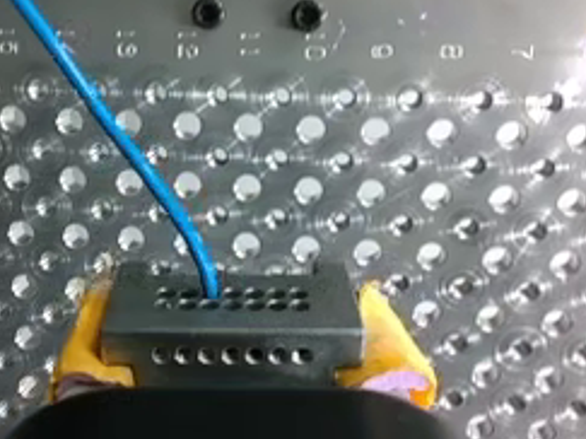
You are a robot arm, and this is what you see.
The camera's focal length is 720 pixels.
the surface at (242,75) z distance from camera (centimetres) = 22.8
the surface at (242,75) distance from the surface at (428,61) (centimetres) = 5.6
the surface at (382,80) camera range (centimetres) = 22.6
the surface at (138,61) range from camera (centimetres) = 22.8
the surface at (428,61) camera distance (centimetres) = 22.3
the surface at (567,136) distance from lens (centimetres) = 22.7
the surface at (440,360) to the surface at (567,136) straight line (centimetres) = 8.2
